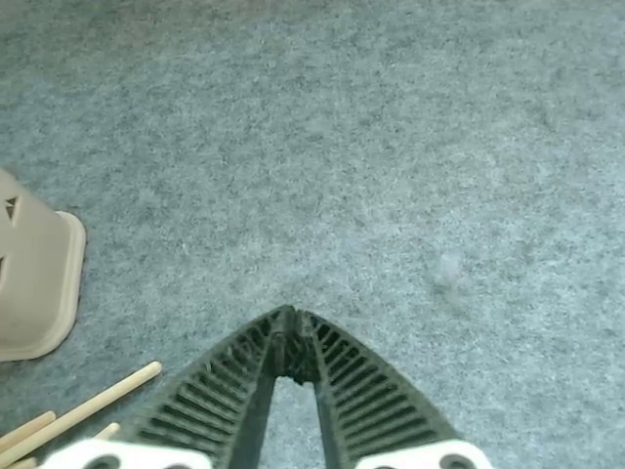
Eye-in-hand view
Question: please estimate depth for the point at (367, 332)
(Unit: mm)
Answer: 189 millimetres

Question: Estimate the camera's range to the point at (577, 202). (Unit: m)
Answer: 0.208 metres

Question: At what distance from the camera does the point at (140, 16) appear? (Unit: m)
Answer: 0.287 metres

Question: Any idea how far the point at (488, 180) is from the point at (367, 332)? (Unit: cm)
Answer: 9.7 centimetres

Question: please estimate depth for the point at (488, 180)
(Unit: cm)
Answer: 21.7 centimetres

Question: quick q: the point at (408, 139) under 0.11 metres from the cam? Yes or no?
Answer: no

